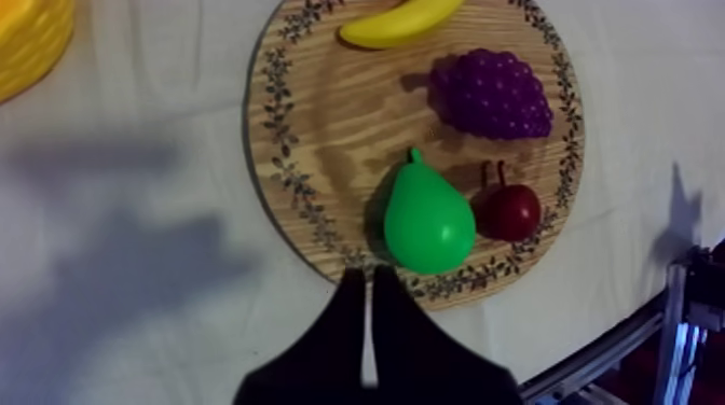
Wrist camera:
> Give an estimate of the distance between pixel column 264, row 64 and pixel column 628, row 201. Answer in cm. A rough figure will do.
43 cm.
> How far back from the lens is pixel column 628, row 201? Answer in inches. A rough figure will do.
17 in.
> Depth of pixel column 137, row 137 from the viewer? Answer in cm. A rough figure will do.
29 cm.
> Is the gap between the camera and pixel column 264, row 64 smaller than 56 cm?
Yes.
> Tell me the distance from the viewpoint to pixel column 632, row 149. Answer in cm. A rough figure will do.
44 cm.
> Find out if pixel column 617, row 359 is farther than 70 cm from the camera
No.
